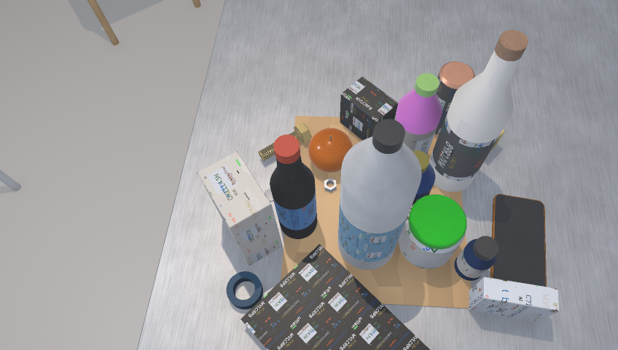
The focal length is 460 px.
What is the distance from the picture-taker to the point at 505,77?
535 millimetres

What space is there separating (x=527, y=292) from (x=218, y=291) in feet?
1.403

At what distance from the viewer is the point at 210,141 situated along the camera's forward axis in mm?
817

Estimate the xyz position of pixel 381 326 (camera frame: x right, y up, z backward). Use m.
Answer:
(0.099, -0.206, -0.632)

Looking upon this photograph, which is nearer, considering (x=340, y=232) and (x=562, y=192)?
(x=340, y=232)

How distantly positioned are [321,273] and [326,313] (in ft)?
0.190

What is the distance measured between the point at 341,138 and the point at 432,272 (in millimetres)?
246

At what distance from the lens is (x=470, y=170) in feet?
2.262

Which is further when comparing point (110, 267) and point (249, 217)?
point (110, 267)

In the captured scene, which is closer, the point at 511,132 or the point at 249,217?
the point at 249,217

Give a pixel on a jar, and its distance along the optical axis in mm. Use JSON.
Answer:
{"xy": [432, 231], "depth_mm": 619}

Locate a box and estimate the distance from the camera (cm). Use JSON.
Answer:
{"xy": [243, 207], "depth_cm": 57.9}

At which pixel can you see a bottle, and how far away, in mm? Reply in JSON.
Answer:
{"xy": [420, 113], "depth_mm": 638}

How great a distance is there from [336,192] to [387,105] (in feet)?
0.528

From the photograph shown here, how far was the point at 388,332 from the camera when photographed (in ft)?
2.061

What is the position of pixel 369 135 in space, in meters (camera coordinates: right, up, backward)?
(0.101, 0.065, -0.771)

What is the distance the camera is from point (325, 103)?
33.27 inches

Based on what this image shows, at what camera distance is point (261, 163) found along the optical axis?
2.600ft

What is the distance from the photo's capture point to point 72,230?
1548 millimetres

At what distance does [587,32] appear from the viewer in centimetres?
90.0
